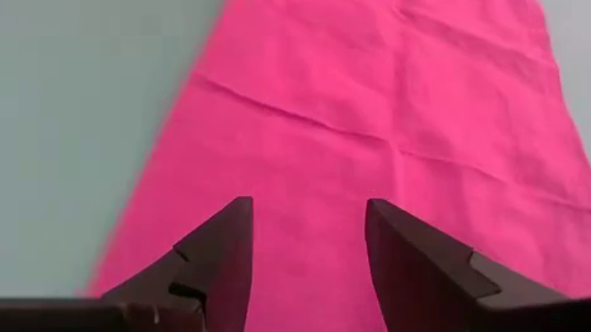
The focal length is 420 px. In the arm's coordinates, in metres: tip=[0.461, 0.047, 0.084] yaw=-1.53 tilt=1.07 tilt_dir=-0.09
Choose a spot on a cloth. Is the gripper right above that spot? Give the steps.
Cloth: pixel (371, 91)
Where the gripper would land: (256, 304)
Offset right in the image ≈ 0.060 m
Offset up in the image ≈ 0.118 m
Image right, in the arm's axes = (cos(yaw), sin(yaw)) = (cos(-1.53), sin(-1.53)) = (0.041, -0.999)
Image up, in the arm's axes = (-sin(yaw), cos(yaw)) = (0.999, 0.041)
Move = offset right · image right + offset up · image up = 0.060 · (0.041, -0.999) + 0.118 · (0.999, 0.041) = (0.120, -0.055) m
Goal = tip + move = (0.461, 0.047) + (0.120, -0.055) = (0.581, -0.008) m
Length of the move = √(0.120² + (-0.055)²) = 0.132 m
Lined up (within 0.02 m)? 0.132 ≥ 0.02, so no
